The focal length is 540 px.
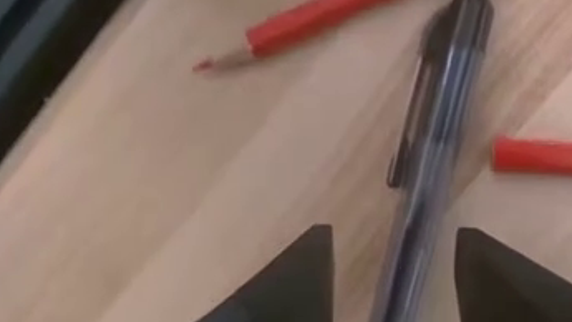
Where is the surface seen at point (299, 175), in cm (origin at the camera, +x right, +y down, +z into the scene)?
(0.4, 0.3, 12.9)

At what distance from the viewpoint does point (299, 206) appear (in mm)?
129

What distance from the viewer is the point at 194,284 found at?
5.39 inches

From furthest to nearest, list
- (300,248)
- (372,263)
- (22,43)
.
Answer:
(22,43), (372,263), (300,248)

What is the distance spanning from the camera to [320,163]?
12.8 centimetres

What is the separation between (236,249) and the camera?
13.4 cm

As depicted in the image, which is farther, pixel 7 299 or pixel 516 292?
pixel 7 299

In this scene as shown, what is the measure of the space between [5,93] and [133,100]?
33mm

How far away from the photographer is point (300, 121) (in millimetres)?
129

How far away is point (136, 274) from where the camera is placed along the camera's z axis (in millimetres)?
141

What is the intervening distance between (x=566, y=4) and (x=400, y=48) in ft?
0.122

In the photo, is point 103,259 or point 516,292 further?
point 103,259

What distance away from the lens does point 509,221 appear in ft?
0.377

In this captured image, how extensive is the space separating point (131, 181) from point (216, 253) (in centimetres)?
2.9

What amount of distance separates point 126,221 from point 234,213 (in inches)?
1.15

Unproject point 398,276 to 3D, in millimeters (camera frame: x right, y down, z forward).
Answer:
(25, 25, 114)

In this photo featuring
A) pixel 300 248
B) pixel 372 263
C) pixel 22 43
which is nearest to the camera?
pixel 300 248

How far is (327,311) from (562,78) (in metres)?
0.072

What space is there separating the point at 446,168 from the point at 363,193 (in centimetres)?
2.0

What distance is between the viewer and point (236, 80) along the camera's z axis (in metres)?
0.134

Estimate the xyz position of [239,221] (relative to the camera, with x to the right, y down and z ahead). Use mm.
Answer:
(-11, 15, 133)

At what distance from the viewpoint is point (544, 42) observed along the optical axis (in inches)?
4.43
